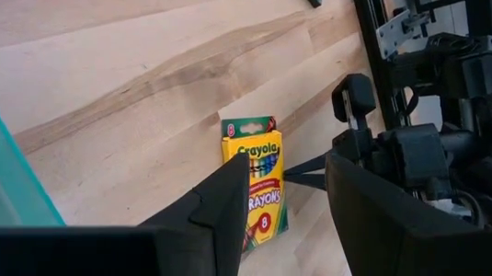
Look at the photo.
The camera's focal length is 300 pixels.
* **the mid-table crayon box at (251,136) approach depth from the fingertips (millimeters):** 153
* **lateral correction for the mid-table crayon box at (251,136):** left
